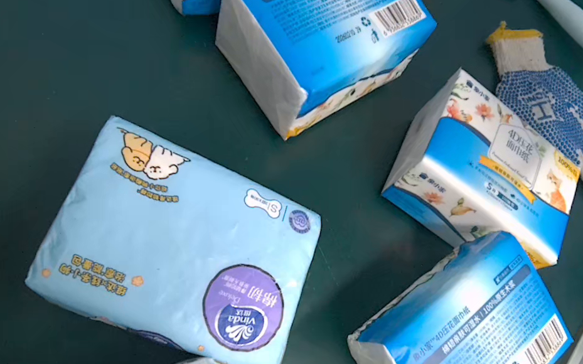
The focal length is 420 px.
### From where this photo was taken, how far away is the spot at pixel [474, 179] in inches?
11.5 in

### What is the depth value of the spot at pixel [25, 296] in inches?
9.9 in

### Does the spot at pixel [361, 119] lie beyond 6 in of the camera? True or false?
true

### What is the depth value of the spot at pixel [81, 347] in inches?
9.8 in

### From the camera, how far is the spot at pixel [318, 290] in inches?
11.9 in

